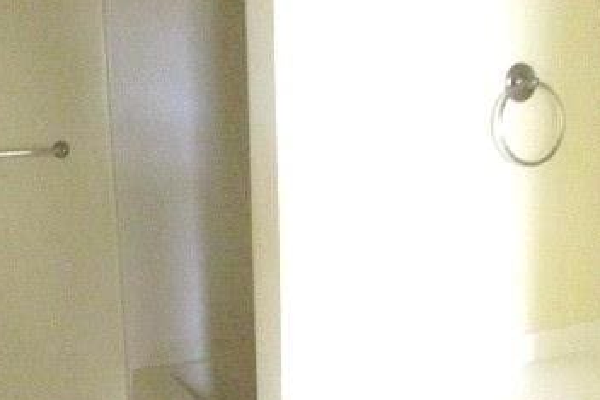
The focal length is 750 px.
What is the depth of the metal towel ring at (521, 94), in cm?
149.0
